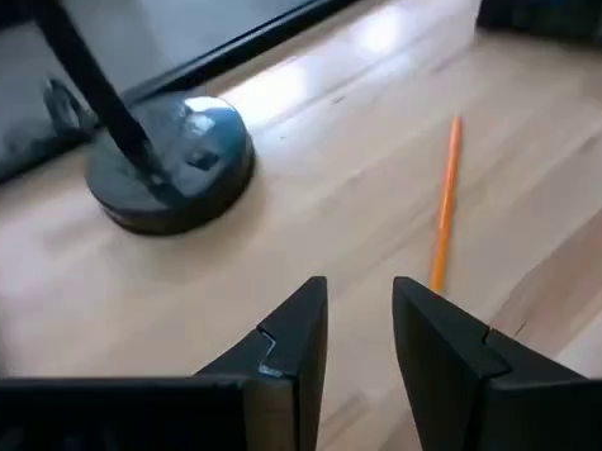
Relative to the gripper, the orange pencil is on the right.
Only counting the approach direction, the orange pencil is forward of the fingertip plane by 8.7 inches.
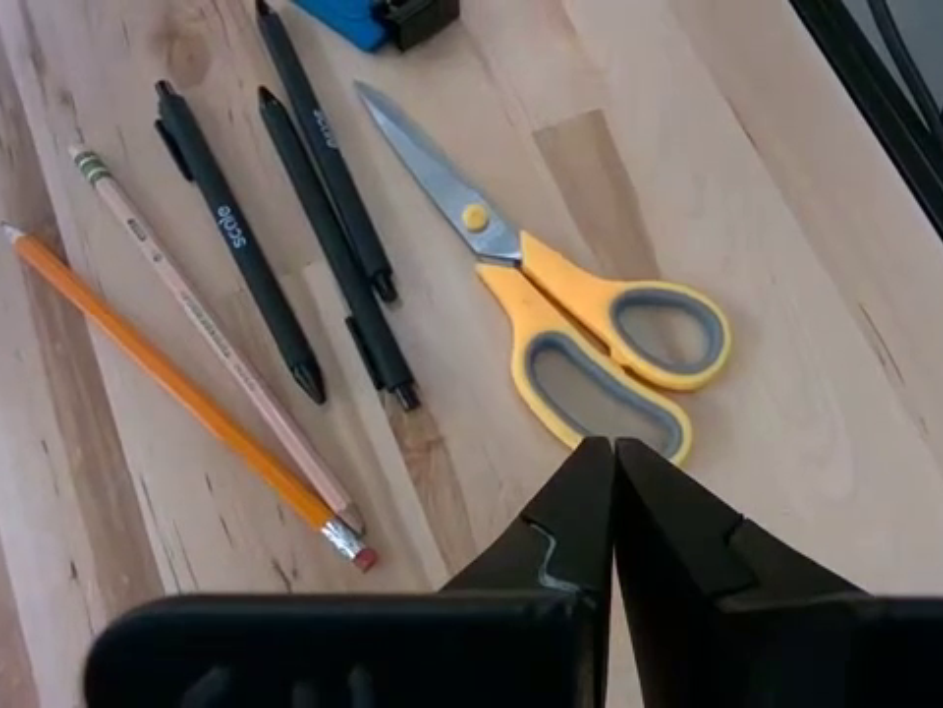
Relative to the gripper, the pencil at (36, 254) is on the left.
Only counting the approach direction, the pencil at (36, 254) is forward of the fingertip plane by 5.3 inches.
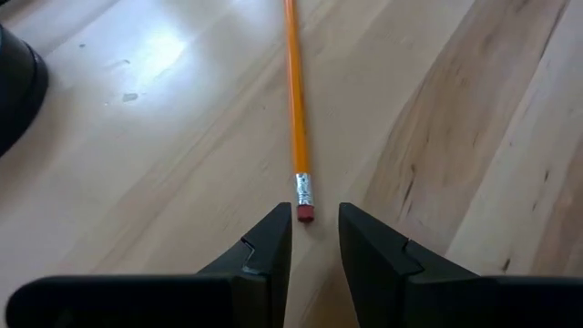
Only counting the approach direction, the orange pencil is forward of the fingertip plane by 3.0 inches.
